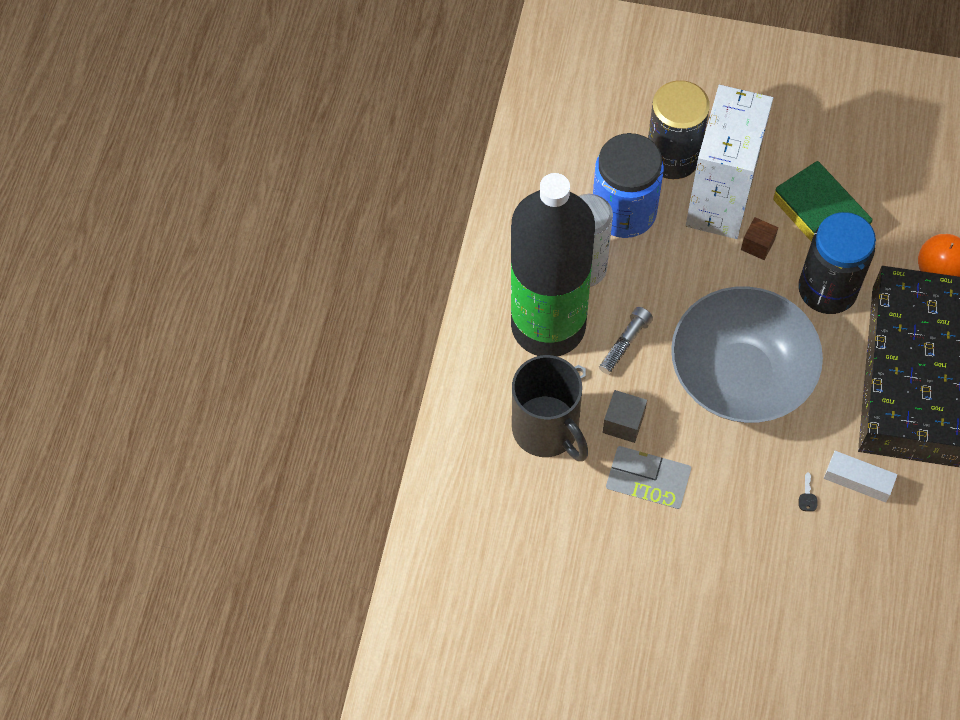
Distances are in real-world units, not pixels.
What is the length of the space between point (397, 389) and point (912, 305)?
1.103m

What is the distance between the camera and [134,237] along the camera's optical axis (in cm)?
298.0

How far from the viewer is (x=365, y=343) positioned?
288.7 centimetres

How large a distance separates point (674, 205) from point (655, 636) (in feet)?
1.758

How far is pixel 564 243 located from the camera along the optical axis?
1769mm

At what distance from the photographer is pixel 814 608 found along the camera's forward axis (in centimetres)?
185.9

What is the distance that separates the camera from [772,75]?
2.152 meters

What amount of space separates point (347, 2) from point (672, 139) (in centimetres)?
133.2

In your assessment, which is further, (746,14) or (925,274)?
(746,14)

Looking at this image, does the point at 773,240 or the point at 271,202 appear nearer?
the point at 773,240

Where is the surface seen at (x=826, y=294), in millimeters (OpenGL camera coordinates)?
(395, 75, -1963)

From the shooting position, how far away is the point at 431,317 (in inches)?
114.39

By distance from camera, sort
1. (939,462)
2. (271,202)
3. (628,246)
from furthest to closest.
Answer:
(271,202)
(628,246)
(939,462)

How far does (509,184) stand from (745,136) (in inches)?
12.17

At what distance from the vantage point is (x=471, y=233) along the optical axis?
2063 mm

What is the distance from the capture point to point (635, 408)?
1.920 m

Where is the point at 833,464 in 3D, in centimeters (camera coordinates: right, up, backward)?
(39.1, -11.6, -190.4)
